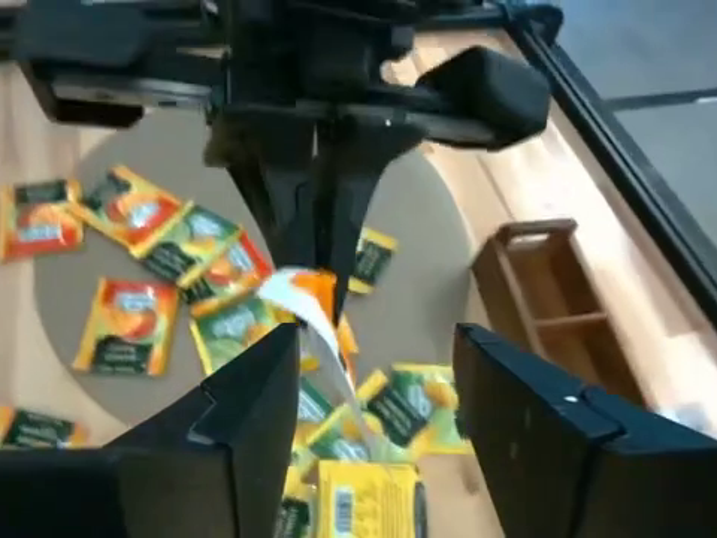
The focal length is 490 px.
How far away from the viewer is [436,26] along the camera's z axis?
0.633m

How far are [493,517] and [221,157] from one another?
0.306m

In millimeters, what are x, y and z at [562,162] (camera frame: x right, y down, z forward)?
(224, -117, 542)

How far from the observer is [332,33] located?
0.536ft

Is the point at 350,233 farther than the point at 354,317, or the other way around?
the point at 354,317

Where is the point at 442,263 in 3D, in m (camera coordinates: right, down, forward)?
(0.076, -0.005, 0.447)

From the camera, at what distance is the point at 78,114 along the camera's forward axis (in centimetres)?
17.4

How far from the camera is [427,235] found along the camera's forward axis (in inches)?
18.14

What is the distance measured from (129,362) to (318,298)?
0.252 meters

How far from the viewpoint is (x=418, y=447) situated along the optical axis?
1.168 ft

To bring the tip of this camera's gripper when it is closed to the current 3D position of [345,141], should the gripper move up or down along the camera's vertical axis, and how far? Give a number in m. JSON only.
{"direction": "up", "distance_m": 0.063}

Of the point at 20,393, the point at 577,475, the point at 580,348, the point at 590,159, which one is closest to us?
the point at 577,475

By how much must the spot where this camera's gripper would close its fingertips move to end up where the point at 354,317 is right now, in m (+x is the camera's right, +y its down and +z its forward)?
(-0.010, 0.022, 0.296)

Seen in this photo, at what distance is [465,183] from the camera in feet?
1.656

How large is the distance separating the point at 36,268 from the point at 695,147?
225.9cm

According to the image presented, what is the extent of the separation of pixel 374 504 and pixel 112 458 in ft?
1.072

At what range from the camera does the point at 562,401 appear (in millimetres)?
72

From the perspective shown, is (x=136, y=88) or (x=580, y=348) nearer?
(x=136, y=88)

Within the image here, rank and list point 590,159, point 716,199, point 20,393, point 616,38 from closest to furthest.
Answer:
1. point 20,393
2. point 590,159
3. point 716,199
4. point 616,38

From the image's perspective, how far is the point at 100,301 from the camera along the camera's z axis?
37.7 cm

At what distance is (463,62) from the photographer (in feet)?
0.613

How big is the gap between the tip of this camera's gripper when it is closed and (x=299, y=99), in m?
0.102

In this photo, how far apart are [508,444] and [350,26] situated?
0.143m

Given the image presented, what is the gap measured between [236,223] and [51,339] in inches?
6.81

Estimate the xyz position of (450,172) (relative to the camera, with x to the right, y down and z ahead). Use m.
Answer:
(0.095, -0.100, 0.510)

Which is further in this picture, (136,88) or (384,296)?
(384,296)

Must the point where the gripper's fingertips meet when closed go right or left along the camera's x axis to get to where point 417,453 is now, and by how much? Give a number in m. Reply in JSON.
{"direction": "right", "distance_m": 0.036}
